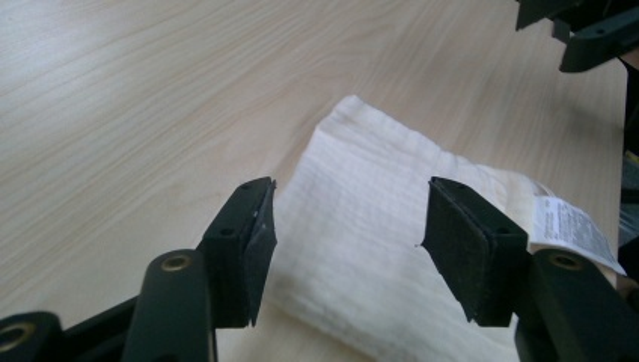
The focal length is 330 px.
Input: Is pixel (x=386, y=279) or is pixel (x=594, y=130) the farther one from the camera?
Output: pixel (x=594, y=130)
Input: How far into the scene is pixel (x=617, y=125), counting from the camera?
Output: approximately 0.311 m
Input: is pixel (x=177, y=236) closer than 0.09 m to the camera
Output: no
Input: Work out whether pixel (x=285, y=189) or pixel (x=535, y=139) is the more distant one.
Output: pixel (x=535, y=139)
